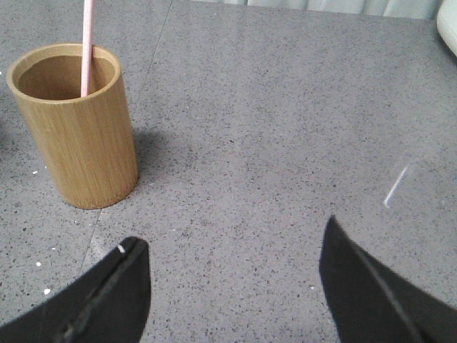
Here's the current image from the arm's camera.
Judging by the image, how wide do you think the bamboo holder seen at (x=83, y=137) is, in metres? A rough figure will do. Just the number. 0.08
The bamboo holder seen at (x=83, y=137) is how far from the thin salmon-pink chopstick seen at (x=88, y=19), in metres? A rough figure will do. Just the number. 0.10
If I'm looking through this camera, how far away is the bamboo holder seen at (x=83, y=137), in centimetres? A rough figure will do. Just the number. 27
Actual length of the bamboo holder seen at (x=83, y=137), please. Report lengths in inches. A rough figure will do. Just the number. 6
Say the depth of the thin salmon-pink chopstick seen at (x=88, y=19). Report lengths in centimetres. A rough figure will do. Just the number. 28
